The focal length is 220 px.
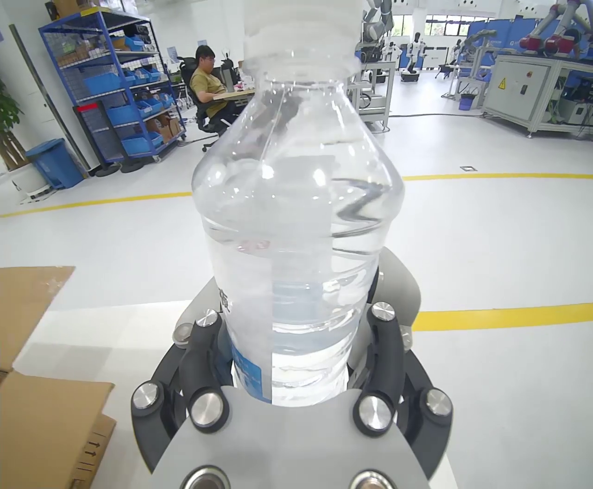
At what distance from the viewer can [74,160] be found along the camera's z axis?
272.2cm

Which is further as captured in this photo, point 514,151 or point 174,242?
point 514,151

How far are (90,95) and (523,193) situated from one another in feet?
14.921

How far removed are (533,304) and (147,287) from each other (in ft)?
6.651

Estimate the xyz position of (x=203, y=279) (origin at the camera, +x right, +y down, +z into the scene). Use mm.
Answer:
(-520, 206, 1330)

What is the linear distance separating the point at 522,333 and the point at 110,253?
2.435 metres

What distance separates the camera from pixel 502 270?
117.1 centimetres

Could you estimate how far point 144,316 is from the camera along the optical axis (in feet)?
1.315

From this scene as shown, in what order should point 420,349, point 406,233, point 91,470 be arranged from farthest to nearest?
point 406,233 → point 420,349 → point 91,470

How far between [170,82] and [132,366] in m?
4.356

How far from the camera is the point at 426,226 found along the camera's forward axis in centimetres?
148.3

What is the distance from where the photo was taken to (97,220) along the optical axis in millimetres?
2008

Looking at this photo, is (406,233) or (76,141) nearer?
(406,233)

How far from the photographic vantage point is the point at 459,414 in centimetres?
75.4

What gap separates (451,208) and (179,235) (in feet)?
6.624

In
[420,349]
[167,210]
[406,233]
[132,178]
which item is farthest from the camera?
[132,178]

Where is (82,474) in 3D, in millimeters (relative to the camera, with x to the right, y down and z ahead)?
(-234, 254, 225)

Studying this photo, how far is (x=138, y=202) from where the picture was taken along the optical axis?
2206 mm

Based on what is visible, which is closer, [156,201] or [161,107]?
[156,201]

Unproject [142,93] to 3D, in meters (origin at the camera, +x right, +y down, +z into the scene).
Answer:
(-1.979, -2.019, 2.848)

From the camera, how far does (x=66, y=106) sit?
2.443m

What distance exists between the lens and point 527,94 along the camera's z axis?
102.59 inches

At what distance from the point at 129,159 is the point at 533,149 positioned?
193.81 inches
